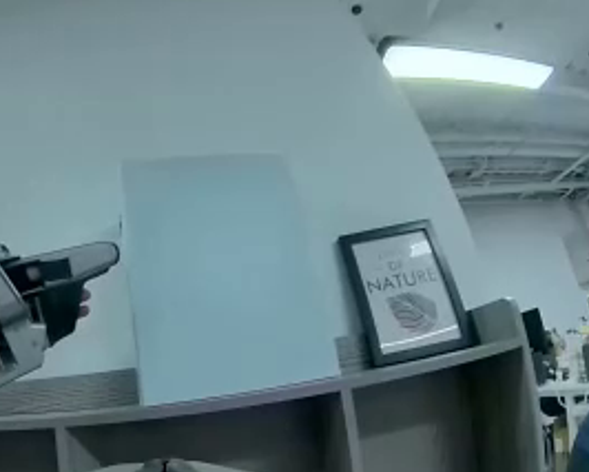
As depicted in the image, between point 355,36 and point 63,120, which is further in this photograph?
point 355,36

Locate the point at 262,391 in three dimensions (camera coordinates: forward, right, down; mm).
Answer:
(329, -27, 161)

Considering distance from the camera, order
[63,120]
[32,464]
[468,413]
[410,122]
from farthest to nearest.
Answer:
[410,122] > [63,120] > [468,413] > [32,464]

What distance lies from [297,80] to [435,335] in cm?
54.3

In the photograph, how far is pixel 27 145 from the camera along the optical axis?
1.764 ft

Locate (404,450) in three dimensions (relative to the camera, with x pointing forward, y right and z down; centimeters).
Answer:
(45.2, 18.3, 30.3)

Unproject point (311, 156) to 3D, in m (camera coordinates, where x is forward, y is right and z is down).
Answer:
(0.624, 0.032, -0.142)

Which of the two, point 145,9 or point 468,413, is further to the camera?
point 145,9

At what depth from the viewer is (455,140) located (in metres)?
2.900

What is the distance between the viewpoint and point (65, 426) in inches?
9.90

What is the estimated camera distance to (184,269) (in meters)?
0.376

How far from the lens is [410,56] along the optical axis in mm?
1570

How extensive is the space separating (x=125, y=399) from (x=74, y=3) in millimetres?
1098

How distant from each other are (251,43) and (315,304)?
2.064 ft

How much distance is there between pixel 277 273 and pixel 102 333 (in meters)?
0.273

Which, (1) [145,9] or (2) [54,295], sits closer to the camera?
(2) [54,295]

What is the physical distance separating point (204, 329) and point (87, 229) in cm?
30.0

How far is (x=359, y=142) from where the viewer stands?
66.0 centimetres

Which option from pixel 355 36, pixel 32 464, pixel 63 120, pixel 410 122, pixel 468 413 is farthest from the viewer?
pixel 355 36

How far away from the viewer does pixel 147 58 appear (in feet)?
2.247

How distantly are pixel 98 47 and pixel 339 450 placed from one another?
0.941 m

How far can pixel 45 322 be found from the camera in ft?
0.820

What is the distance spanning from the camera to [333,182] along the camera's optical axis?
607mm
